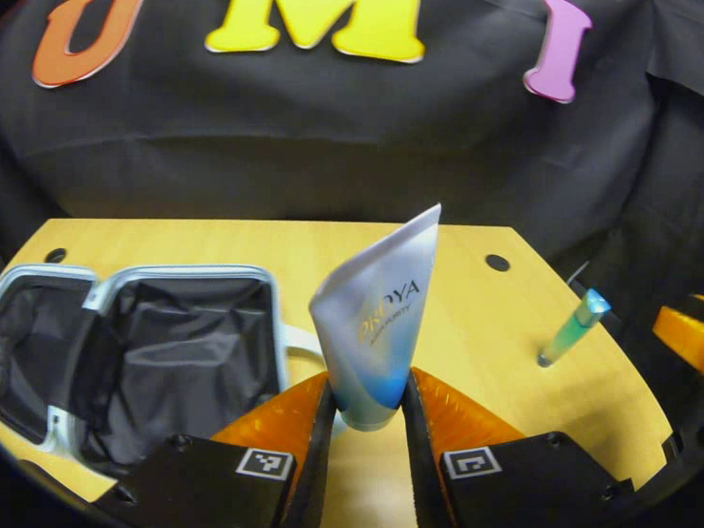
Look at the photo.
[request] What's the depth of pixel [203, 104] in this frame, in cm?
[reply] Roughly 37.7 cm from the viewpoint.
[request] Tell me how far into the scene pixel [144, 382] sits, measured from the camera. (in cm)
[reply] Roughly 24.9 cm from the viewpoint.
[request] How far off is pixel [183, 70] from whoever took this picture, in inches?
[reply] It's about 13.0 in away.
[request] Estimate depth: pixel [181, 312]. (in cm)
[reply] About 33.1 cm.
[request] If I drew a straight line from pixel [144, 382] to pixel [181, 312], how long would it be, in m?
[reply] Roughly 0.113 m.
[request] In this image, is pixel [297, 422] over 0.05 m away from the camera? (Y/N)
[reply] Y.
